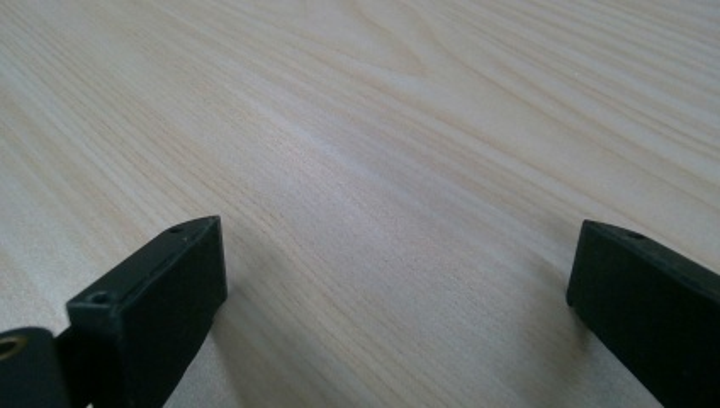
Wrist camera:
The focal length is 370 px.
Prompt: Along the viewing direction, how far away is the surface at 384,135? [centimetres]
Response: about 12.4 centimeters

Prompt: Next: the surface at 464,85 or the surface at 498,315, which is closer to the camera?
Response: the surface at 498,315

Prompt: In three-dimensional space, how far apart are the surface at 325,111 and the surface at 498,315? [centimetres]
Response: about 8.5 centimeters

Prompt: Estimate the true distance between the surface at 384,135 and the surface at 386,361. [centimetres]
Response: about 7.0 centimeters

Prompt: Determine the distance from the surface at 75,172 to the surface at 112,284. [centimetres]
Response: about 8.4 centimeters

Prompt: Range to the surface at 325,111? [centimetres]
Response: about 12.9 centimeters

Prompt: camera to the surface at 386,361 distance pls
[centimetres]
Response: about 9.3 centimeters

